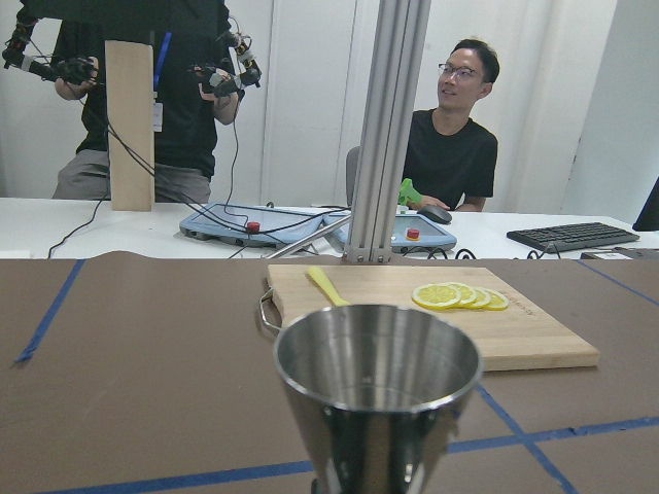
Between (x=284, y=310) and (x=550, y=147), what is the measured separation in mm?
2339

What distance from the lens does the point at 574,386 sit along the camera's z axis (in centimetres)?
46.8

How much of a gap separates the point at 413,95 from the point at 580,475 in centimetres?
48.9

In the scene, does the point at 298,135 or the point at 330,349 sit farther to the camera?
the point at 298,135

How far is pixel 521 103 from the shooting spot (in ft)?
8.415

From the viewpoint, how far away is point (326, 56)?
2460 mm

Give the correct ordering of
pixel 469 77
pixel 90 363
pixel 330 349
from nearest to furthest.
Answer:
pixel 330 349
pixel 90 363
pixel 469 77

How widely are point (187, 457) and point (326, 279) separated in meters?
0.299

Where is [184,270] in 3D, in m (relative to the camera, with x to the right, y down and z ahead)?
(-0.194, 0.027, 0.640)

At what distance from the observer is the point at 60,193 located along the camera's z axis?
134.1 cm

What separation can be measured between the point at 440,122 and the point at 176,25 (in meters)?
1.044

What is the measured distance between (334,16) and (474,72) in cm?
103.7

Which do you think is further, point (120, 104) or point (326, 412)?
point (120, 104)

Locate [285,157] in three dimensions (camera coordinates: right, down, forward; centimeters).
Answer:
(-23.9, -49.6, 258.8)

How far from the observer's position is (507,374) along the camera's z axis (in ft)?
1.566

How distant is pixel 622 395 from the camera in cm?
46.2

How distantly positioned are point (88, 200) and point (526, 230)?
1.240m

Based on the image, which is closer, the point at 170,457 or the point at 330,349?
the point at 330,349

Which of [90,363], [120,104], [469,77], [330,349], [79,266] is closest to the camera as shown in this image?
[330,349]

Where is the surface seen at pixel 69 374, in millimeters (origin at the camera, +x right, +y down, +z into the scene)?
(-223, 107, 409)

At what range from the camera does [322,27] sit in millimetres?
2408

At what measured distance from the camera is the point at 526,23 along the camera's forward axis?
2.438m

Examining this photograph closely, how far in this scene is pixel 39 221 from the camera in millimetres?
1067
